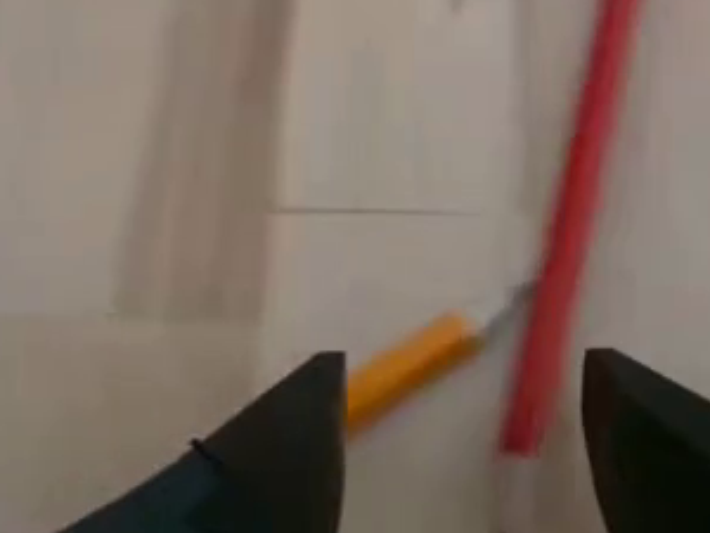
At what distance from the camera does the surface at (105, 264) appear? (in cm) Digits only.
14.3
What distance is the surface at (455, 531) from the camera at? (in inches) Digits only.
4.8
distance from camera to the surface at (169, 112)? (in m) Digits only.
0.150
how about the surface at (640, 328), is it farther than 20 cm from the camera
no
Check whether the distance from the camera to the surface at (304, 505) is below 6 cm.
no
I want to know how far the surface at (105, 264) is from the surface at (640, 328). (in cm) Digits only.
9.6
